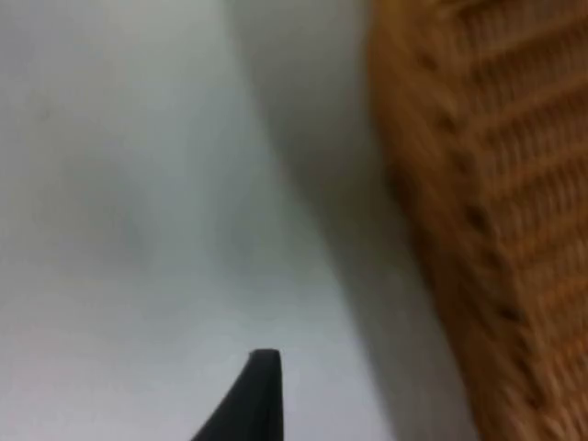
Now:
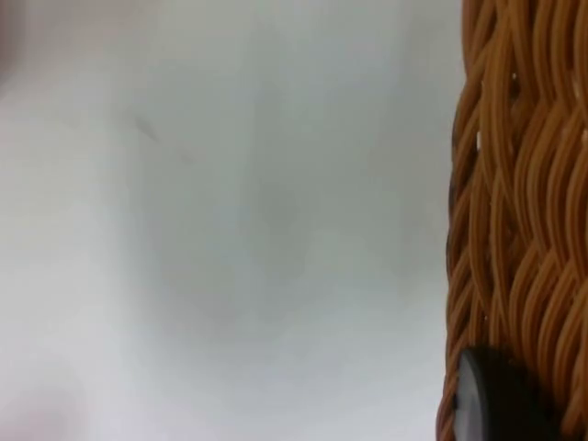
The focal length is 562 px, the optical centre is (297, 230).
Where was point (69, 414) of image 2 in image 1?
out of view
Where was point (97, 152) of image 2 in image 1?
out of view
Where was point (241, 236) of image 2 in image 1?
[174, 194]
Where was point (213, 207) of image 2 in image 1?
[118, 163]
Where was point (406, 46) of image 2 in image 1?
out of view
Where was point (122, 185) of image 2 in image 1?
out of view
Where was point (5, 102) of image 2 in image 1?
out of view
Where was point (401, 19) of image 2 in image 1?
out of view
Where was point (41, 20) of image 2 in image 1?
out of view
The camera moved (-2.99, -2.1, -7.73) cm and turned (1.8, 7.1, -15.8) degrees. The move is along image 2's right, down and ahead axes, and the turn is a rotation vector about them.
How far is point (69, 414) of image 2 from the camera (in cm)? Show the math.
In image 1: out of view, so can't triangulate
Estimated depth ~ 22.4 cm
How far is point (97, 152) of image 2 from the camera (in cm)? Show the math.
In image 1: out of view, so can't triangulate
Estimated depth ~ 21.1 cm
